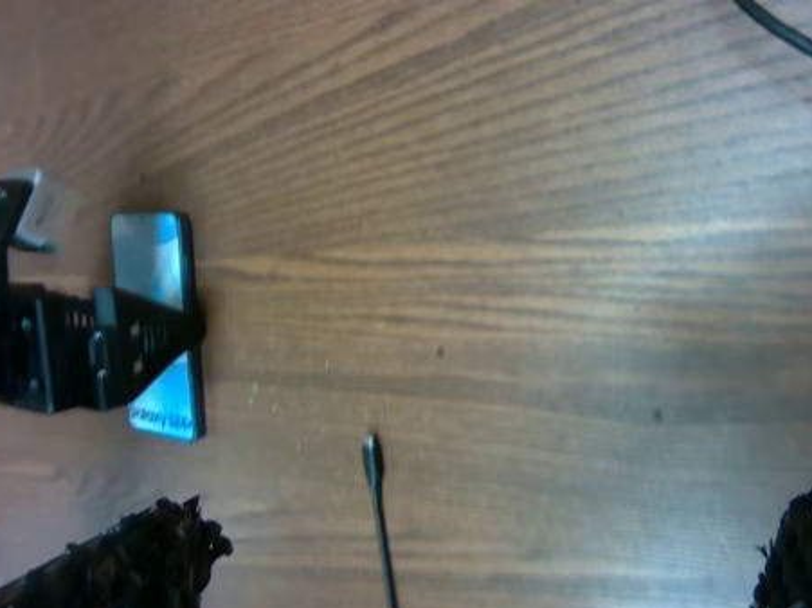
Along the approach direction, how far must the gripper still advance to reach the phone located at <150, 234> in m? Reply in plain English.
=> The phone located at <150, 234> is 0.305 metres ahead.
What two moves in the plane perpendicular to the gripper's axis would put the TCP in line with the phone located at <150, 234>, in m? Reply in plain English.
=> Move the gripper 0.231 metres left and 0.037 metres down.
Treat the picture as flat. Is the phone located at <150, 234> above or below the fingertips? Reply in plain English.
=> In the picture, the phone located at <150, 234> is above the fingertips.
